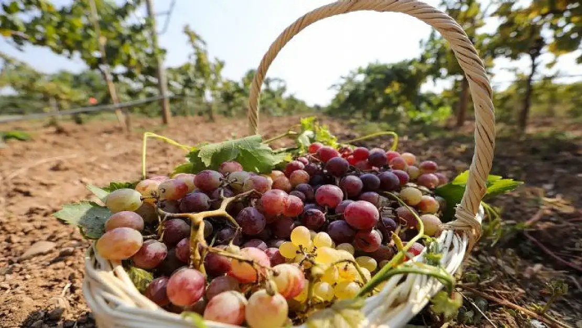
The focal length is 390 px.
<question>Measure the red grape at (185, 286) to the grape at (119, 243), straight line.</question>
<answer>51 mm</answer>
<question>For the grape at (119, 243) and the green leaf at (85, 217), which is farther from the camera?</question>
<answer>the green leaf</answer>
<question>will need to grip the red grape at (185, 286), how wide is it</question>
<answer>21 mm</answer>
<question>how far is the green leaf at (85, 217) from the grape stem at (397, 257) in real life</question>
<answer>199 mm</answer>
